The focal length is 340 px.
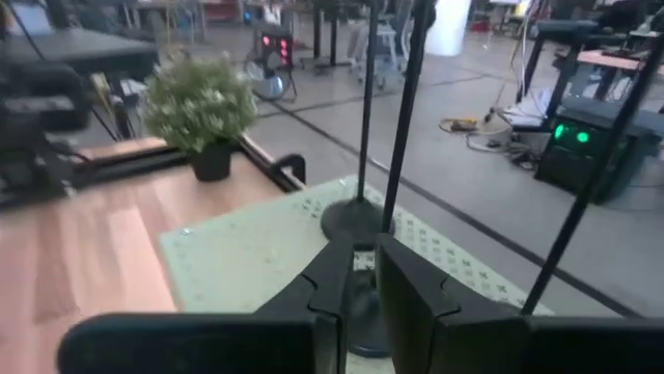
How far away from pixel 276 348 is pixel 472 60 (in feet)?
18.903

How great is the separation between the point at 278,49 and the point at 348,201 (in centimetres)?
410.4

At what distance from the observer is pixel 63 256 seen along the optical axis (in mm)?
440

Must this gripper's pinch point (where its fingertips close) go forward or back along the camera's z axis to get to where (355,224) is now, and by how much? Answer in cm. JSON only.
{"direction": "forward", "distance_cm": 17.5}

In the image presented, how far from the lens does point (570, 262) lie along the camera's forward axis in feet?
5.180

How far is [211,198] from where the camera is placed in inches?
22.41

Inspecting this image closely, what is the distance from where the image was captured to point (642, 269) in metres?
1.560

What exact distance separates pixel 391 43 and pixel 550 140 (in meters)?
2.523

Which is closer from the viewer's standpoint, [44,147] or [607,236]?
[44,147]

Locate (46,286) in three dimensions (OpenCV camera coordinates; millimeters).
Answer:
(-340, 116, 398)

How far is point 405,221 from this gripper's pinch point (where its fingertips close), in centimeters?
21.7

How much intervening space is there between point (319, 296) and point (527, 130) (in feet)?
10.135

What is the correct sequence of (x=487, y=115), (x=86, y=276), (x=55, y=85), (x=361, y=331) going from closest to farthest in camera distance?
(x=361, y=331), (x=55, y=85), (x=86, y=276), (x=487, y=115)

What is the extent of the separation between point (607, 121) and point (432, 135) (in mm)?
1180

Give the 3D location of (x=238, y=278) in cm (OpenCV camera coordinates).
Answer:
(-6.9, 6.6, 24.8)

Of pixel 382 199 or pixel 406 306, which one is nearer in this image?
pixel 406 306

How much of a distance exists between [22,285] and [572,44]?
312.7cm

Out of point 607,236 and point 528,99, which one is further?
point 528,99

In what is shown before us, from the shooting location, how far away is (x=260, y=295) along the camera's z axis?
0.236m

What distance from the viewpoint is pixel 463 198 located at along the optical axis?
80.06 inches

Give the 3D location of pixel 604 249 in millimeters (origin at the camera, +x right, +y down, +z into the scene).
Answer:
(1354, 304, 1663)

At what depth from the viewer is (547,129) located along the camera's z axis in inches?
101.42

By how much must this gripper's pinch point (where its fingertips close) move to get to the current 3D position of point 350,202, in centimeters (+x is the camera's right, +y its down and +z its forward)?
(0.6, -0.6, 19.3)

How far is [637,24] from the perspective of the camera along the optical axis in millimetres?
2245

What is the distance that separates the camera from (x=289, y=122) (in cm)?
305.4

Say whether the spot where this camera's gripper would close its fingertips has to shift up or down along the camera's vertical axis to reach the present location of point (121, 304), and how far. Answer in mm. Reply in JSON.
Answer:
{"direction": "down", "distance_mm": 113}

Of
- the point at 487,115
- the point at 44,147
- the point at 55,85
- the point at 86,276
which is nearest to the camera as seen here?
the point at 55,85
